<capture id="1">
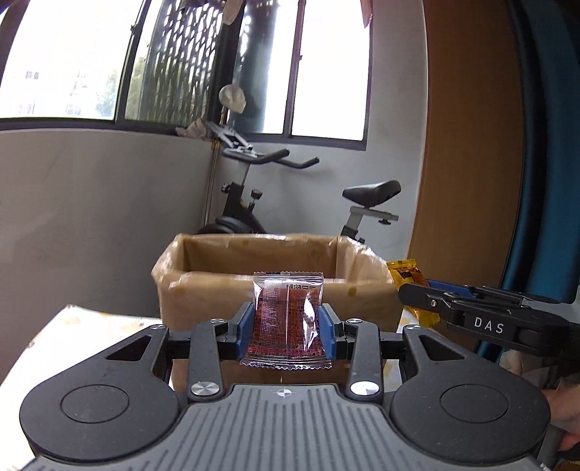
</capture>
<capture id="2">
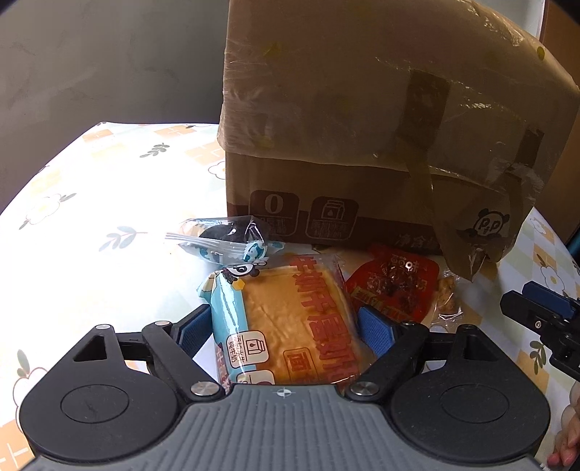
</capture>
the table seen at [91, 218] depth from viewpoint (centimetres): 22.1
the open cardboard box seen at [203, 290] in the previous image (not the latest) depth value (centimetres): 24.2
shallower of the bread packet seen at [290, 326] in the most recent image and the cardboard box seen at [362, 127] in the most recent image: bread packet
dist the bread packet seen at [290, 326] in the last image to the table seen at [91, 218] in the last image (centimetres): 23.4
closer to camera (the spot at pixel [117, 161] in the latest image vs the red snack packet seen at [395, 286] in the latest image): red snack packet seen at [395, 286] in the latest image
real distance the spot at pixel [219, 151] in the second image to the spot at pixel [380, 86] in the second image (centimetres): 24.8
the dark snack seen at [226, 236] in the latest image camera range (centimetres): 19.7
